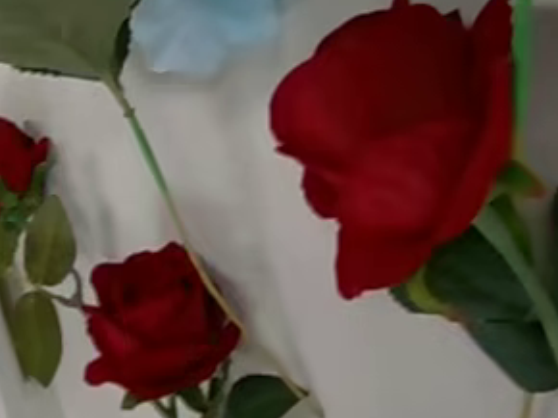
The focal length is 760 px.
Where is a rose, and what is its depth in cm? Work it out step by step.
Position in the image: (406, 130)
Edges: (368, 14), (461, 232)
Span in the image = sqrt((461 - 368)^2 + (232 - 14)^2) = 237 px
Real span: about 6.6 cm
Depth = focal length * real span / span in the image = 760 * 6.6 / 237 = 21.2 cm
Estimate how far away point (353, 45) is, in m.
0.21
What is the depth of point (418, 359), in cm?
31.2
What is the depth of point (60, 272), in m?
0.48
